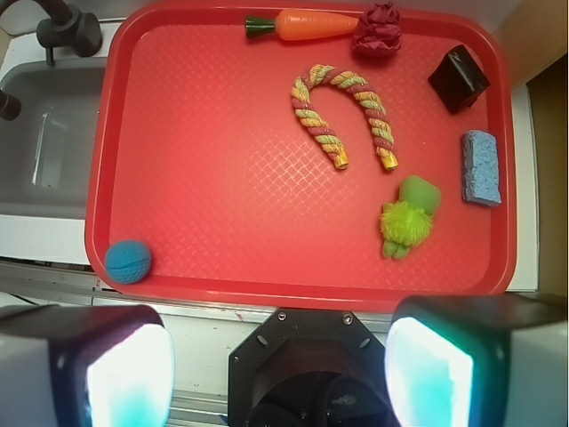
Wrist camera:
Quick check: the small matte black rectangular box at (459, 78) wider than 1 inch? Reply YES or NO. YES.
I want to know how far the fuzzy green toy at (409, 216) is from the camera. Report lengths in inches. 9.9 inches.
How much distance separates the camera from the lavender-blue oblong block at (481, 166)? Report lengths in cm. 26.3 centimetres.
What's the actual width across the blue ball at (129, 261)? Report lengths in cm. 4.0 centimetres.
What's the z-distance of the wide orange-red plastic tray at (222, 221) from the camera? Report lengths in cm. 28.9 centimetres.
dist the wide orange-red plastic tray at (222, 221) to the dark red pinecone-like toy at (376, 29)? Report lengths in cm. 23.4 centimetres.
